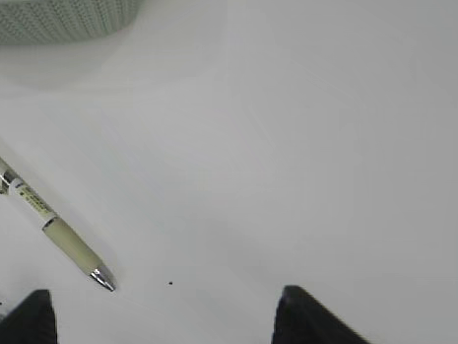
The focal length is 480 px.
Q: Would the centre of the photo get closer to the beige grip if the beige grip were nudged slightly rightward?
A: yes
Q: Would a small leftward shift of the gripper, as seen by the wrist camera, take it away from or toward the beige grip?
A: toward
